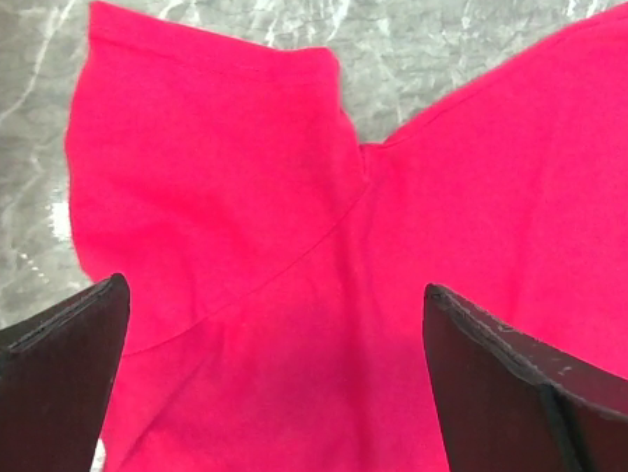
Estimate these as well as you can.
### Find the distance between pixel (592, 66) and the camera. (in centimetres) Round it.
35 centimetres

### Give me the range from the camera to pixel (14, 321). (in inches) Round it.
11 inches

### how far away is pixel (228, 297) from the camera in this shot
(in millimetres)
299 millimetres

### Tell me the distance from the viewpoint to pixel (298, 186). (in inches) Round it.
12 inches

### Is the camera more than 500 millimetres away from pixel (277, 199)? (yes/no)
no

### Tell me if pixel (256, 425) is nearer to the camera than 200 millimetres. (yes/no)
no

